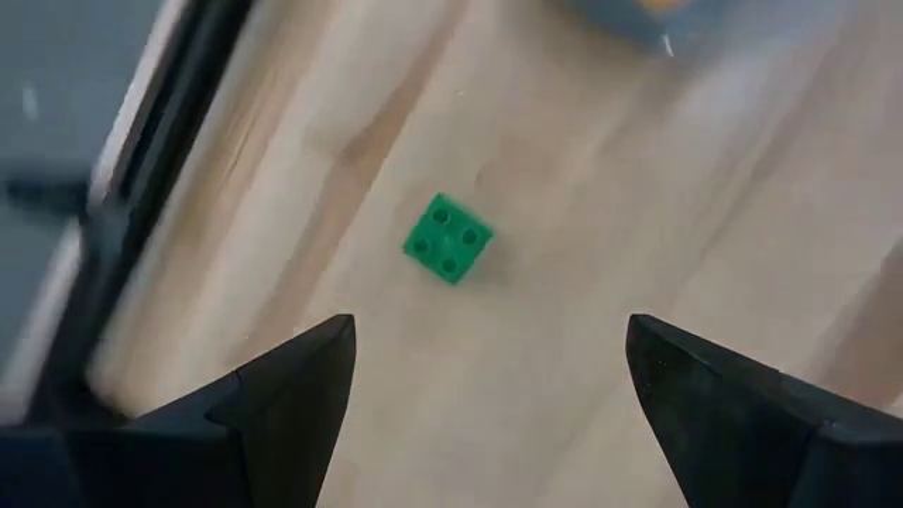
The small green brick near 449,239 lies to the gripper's left.
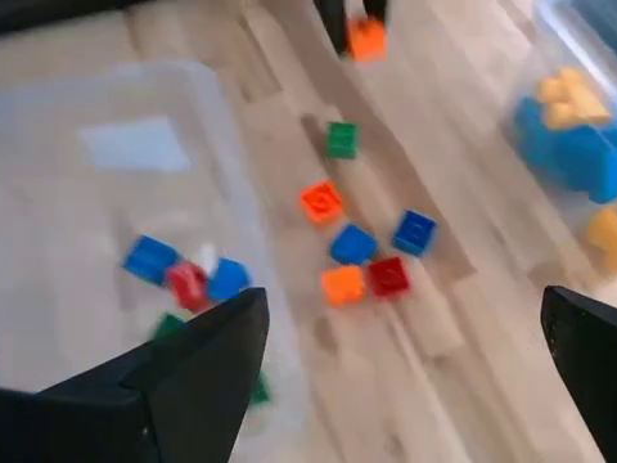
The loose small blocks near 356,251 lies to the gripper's left.
